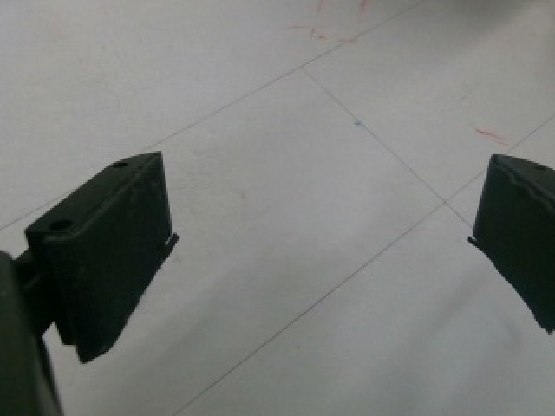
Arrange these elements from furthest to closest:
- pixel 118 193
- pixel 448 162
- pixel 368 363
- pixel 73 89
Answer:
pixel 73 89 → pixel 448 162 → pixel 368 363 → pixel 118 193

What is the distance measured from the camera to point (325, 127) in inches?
6.47

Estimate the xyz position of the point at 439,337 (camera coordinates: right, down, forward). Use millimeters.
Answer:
(54, 43, 121)

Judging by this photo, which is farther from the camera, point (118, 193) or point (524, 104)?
point (524, 104)

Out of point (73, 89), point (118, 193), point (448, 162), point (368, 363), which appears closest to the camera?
point (118, 193)

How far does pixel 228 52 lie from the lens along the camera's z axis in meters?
0.188

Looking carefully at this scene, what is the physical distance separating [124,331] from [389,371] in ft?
0.286

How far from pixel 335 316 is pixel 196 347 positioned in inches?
1.84

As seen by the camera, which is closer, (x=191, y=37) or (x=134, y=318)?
(x=134, y=318)

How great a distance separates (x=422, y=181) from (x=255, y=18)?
0.124 metres

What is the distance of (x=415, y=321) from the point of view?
0.124 meters

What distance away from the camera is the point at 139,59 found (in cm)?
18.7

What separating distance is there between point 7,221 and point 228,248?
85 millimetres

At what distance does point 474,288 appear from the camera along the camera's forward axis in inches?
5.06

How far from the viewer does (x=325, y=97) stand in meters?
0.172

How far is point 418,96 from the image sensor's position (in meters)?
0.171

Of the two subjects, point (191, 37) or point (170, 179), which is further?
point (191, 37)

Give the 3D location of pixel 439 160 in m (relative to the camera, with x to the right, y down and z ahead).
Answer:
(0.068, -0.020, 0.154)

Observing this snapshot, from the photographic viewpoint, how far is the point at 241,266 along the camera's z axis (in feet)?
0.446

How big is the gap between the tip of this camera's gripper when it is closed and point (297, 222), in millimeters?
38

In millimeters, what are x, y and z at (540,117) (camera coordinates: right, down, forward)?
(119, -41, 162)

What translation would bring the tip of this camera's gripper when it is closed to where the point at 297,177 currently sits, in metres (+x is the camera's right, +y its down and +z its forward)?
(-0.003, -0.008, 0.045)

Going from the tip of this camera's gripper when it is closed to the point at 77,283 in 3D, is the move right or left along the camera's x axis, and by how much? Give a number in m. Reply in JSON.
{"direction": "left", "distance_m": 0.046}

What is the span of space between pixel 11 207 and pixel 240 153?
9.0 cm

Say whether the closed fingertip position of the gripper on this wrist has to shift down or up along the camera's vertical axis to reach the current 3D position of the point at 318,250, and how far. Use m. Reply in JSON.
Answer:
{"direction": "down", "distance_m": 0.020}

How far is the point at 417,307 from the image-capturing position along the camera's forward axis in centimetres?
12.6
